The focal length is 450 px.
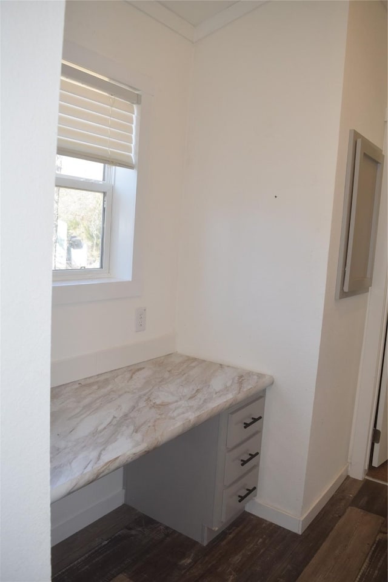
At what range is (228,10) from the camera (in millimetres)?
2312

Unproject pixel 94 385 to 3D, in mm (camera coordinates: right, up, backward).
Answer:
(-447, -428, -2014)

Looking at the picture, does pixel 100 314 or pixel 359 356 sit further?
pixel 359 356

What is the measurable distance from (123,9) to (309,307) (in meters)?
1.65

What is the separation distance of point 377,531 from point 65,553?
156 cm

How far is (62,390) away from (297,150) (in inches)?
61.5

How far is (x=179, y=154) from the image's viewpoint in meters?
2.51

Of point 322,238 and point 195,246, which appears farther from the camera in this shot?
point 195,246

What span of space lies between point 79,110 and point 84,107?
33 millimetres

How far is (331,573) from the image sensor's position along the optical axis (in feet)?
6.51

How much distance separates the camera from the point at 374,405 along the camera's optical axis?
285cm

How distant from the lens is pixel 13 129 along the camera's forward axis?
29.5 inches

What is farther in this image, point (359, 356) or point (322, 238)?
point (359, 356)

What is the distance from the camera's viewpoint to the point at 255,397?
7.32ft

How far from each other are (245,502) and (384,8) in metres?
2.70

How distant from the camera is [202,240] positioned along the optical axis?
2516 millimetres

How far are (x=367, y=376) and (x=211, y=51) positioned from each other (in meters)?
2.12

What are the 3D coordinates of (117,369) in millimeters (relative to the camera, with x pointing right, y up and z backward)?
(-384, -396, -2256)

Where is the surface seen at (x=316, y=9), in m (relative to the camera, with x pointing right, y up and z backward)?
(0.57, 1.31, -2.07)

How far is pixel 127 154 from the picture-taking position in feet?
7.22

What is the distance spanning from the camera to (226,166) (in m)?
2.40
